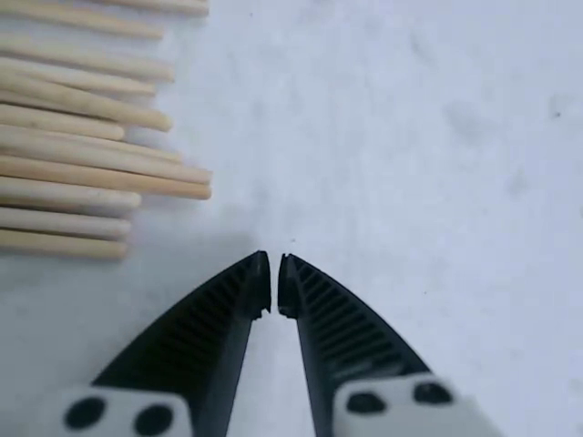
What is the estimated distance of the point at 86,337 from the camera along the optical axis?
14.1cm

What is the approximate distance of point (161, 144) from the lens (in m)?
0.151

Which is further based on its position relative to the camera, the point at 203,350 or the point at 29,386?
the point at 29,386

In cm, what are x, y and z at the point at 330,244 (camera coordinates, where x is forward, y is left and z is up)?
(16.8, -1.3, -1.0)

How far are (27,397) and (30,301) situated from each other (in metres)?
0.032

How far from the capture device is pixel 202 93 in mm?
158

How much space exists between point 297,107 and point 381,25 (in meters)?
0.056

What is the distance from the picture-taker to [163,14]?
0.157 metres

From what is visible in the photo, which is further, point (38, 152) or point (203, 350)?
point (38, 152)

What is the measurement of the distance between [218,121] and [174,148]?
0.065 feet

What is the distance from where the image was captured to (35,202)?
0.133 meters

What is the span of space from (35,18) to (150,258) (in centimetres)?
9.4

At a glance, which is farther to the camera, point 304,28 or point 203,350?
point 304,28

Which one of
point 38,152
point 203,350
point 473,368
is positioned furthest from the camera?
point 473,368

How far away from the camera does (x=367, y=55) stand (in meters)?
0.180

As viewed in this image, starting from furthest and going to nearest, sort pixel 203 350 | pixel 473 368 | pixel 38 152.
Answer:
pixel 473 368 > pixel 38 152 > pixel 203 350

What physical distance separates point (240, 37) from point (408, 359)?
13.5 centimetres

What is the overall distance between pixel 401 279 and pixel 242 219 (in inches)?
2.85

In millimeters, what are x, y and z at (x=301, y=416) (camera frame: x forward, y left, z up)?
(160, -1, -77)

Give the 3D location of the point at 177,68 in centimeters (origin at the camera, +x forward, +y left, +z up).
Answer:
(15.5, 4.6, 5.7)

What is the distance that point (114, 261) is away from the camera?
0.145m

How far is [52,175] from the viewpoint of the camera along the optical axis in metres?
0.134

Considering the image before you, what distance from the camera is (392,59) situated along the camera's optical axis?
0.600 ft
